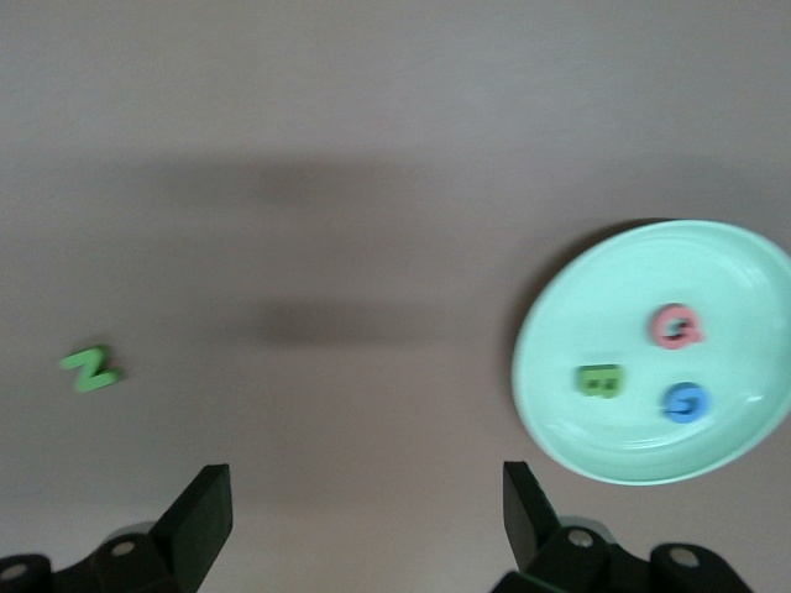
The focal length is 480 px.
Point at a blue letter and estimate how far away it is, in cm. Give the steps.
Location: (684, 400)
Edges: (663, 403), (707, 403)
Apparent size = 707 - 663 = 44 px
Physical size ≈ 3.1 cm
Depth = focal length · physical size / apparent size = 480 · 3.1 / 44 = 33.8 cm
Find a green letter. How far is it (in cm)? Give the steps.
Location: (601, 379)
Edges: (575, 381), (622, 381)
Apparent size = 622 - 575 = 47 px
Physical size ≈ 3.4 cm
Depth = focal length · physical size / apparent size = 480 · 3.4 / 47 = 34.7 cm
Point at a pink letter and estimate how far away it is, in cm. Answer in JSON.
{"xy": [676, 326], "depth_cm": 33.3}
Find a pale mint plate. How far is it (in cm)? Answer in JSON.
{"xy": [544, 408], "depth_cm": 34.7}
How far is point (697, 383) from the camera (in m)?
0.347
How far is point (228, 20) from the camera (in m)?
0.279
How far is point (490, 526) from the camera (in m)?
0.396
